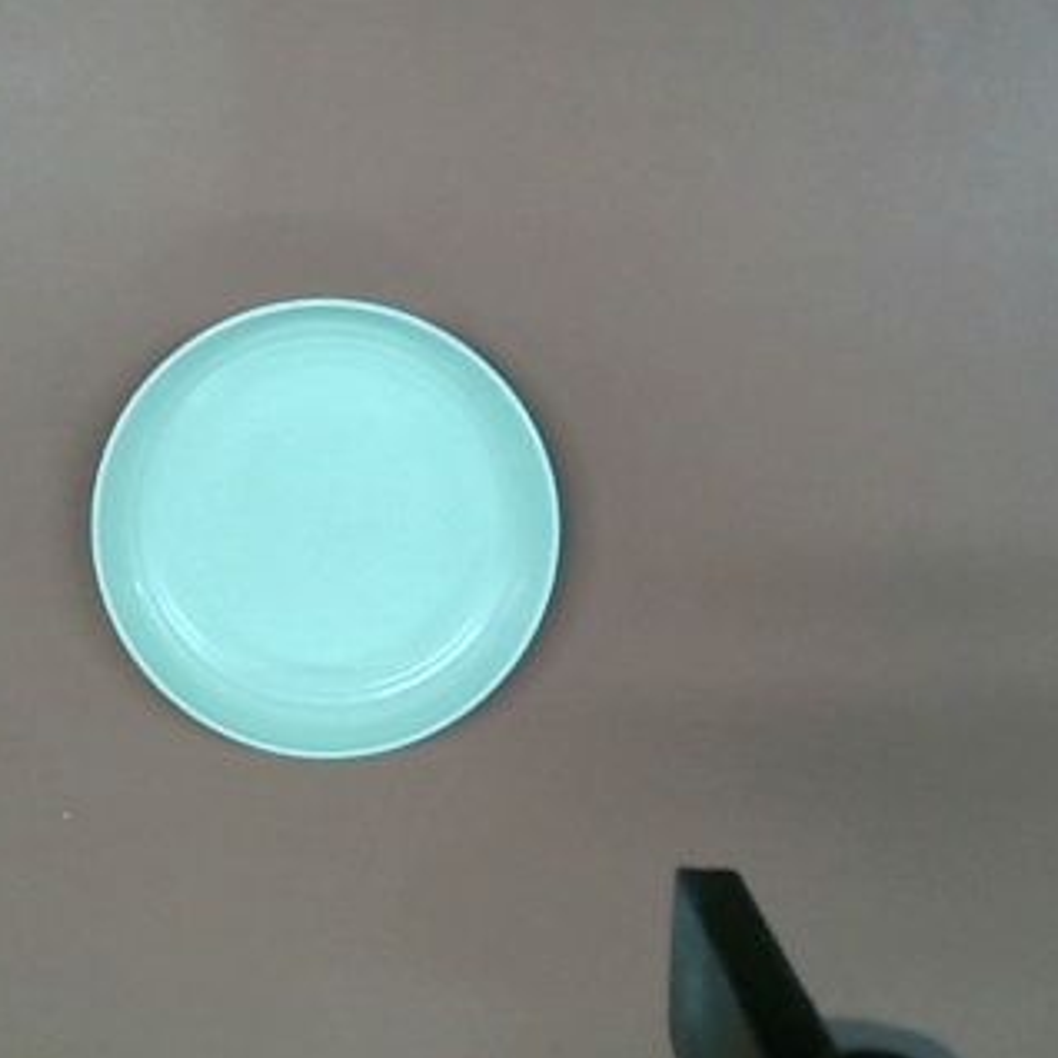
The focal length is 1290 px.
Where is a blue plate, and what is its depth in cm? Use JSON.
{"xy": [327, 504], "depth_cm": 56.8}
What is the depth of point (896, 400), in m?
0.561
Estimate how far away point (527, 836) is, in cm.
59.0
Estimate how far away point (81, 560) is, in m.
0.579
